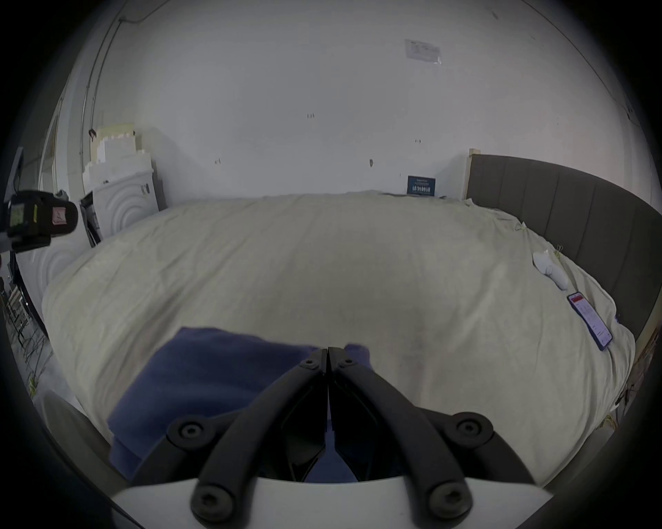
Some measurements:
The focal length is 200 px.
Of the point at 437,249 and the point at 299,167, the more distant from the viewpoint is the point at 299,167.
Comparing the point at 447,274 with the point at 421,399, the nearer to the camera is the point at 421,399.
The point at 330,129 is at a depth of 92 centimetres.
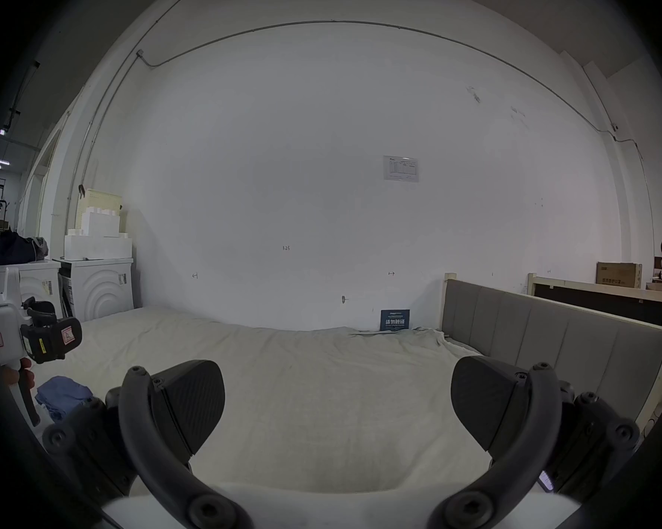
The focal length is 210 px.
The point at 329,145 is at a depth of 116 centimetres.
